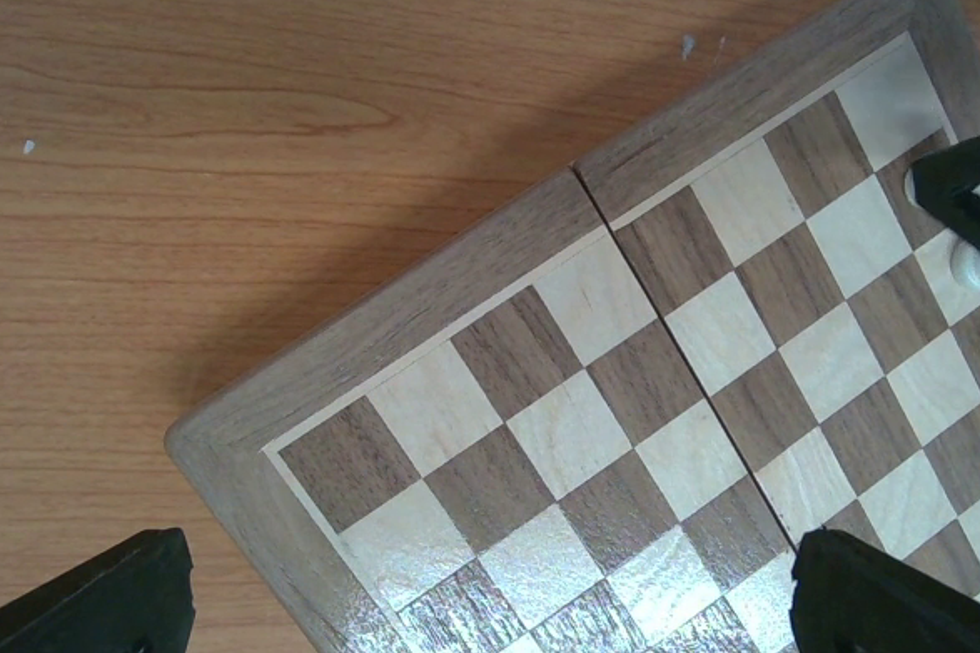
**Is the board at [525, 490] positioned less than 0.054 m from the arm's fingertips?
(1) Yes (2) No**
2

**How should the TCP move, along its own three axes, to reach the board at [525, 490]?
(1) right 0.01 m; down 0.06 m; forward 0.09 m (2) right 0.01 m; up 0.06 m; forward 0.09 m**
1

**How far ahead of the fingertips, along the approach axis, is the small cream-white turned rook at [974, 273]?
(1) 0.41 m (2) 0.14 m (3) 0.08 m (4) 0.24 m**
2

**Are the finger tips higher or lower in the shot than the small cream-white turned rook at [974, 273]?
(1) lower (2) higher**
1

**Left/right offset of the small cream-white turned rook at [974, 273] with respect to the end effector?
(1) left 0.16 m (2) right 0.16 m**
2

